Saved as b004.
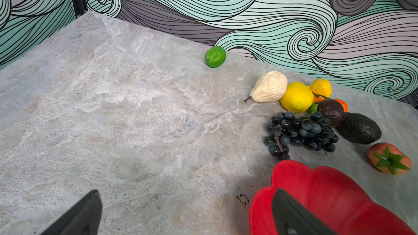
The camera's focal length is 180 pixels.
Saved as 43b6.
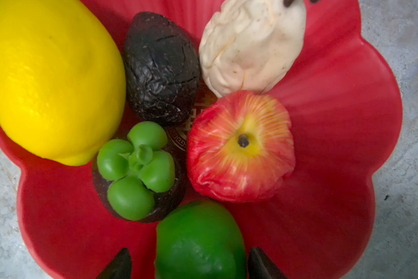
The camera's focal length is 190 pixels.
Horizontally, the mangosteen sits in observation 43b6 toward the left.
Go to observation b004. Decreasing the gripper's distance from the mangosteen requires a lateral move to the right.
